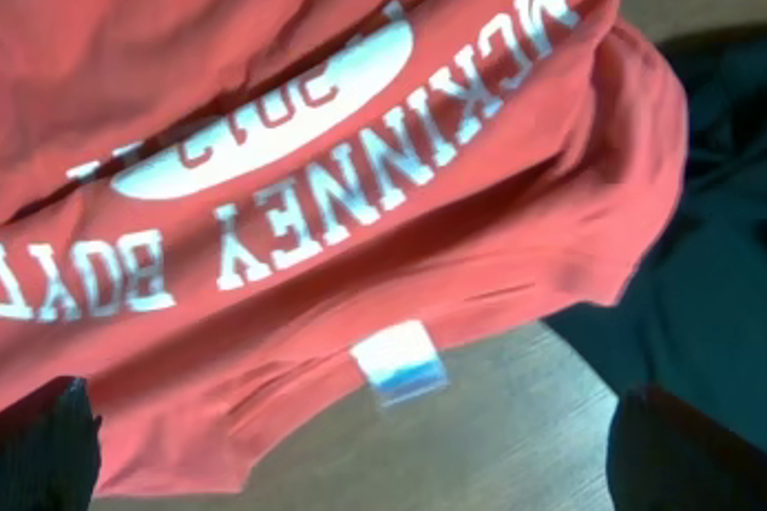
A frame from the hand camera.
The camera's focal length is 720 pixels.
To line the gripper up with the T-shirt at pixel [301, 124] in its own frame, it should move 2.4 centimeters to the left and 5.3 centimeters down.
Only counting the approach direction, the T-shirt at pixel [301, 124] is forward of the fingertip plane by 23.3 centimeters.
